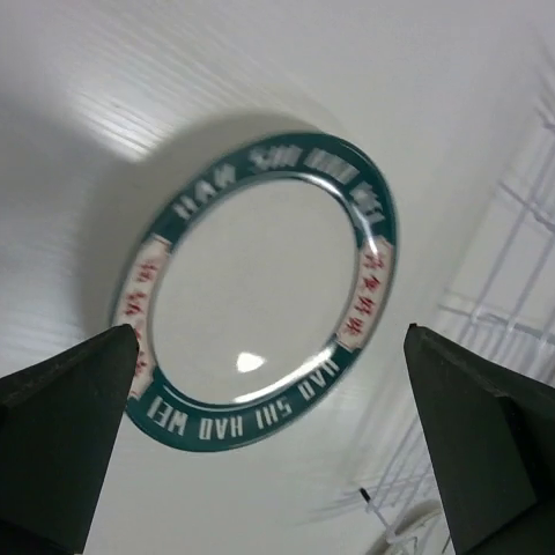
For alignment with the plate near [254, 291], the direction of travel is left.
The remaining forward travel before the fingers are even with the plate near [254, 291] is 67 mm.
